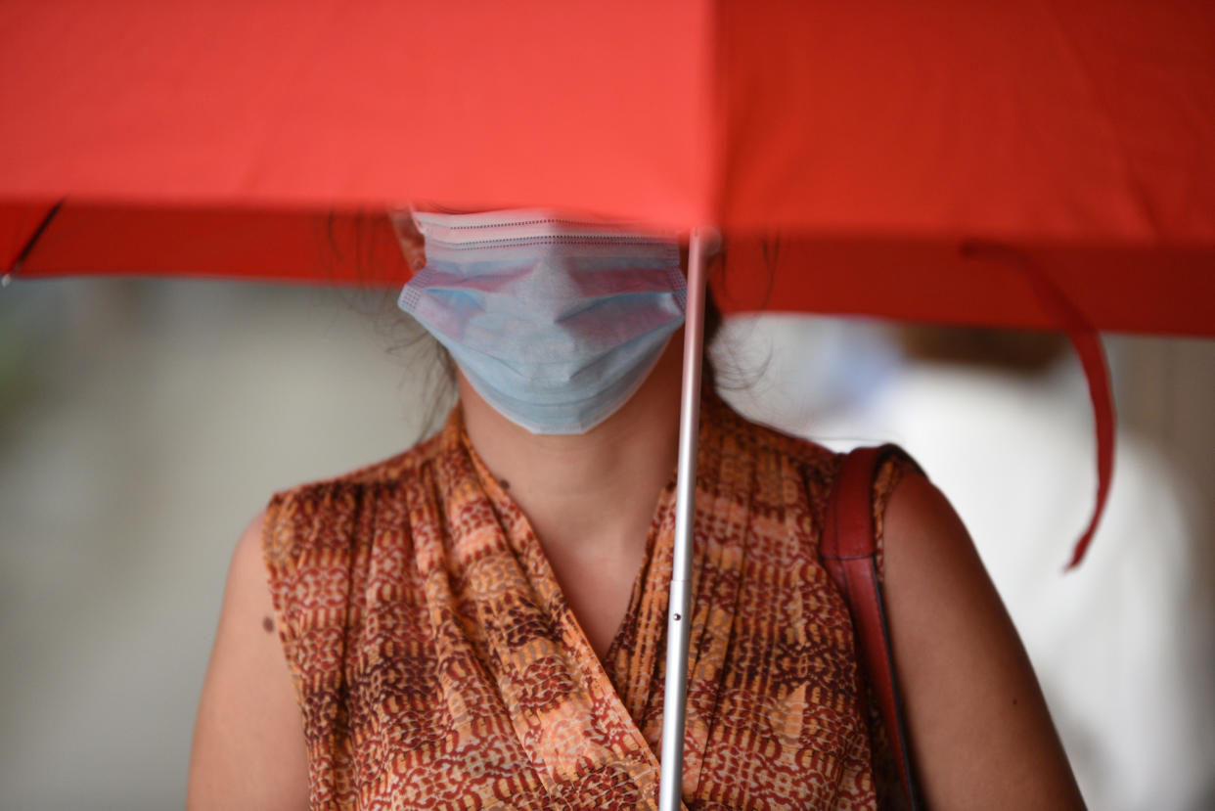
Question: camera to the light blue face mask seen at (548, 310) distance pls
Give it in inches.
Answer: 38.2 inches

